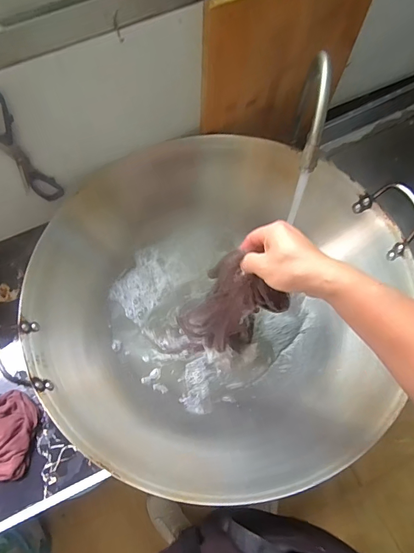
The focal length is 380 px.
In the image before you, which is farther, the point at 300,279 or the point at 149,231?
the point at 149,231

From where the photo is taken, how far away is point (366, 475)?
121.7 cm

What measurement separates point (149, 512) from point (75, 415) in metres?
0.805

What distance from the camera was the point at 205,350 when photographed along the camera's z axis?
66.4 cm

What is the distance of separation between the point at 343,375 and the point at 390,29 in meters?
0.669

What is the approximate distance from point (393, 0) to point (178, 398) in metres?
0.818

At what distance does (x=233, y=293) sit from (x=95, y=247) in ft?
0.997

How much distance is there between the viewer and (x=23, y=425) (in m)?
0.611

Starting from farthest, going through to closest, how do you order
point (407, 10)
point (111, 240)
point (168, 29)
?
point (407, 10), point (111, 240), point (168, 29)

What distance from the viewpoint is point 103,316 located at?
668 mm

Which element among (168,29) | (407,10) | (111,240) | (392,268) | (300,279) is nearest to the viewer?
(300,279)

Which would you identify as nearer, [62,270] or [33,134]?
[33,134]

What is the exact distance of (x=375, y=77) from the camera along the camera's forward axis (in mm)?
859

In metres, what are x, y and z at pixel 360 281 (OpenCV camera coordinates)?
(0.150, 0.007, 0.389)

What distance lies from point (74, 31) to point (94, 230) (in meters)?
0.295

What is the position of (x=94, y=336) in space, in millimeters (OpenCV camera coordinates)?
(-195, 104, 642)

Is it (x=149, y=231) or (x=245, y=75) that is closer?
(x=245, y=75)

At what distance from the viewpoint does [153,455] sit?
0.530 metres

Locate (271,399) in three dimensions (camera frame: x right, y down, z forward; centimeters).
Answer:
(10.6, 20.5, 62.3)

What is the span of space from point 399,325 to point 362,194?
0.353m

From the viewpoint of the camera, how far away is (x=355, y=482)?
1.219 meters

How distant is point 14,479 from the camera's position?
1.921ft

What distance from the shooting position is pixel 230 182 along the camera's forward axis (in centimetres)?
73.9
